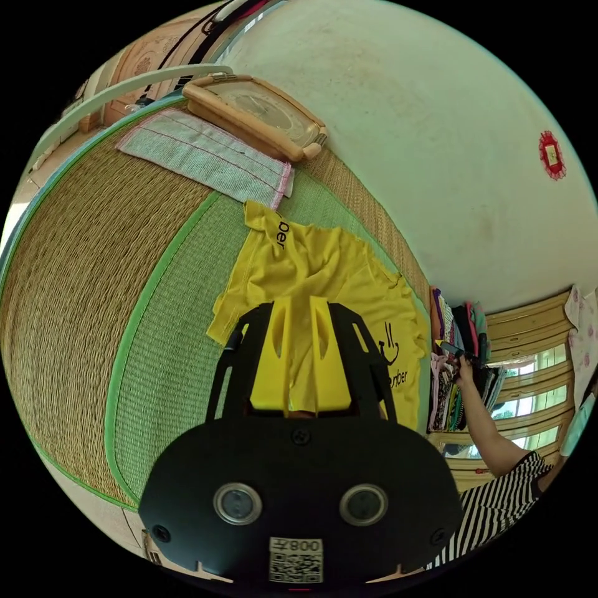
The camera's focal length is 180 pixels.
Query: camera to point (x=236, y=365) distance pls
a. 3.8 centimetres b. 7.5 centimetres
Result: b. 7.5 centimetres
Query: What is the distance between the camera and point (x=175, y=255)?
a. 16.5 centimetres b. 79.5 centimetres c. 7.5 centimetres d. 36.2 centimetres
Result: a. 16.5 centimetres
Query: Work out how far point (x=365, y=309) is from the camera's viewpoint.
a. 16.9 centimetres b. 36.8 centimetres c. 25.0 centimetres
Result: b. 36.8 centimetres
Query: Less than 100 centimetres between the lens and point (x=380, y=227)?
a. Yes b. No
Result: a. Yes
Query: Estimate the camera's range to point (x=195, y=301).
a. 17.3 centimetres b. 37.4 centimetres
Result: a. 17.3 centimetres
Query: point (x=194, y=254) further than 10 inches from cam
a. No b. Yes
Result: a. No
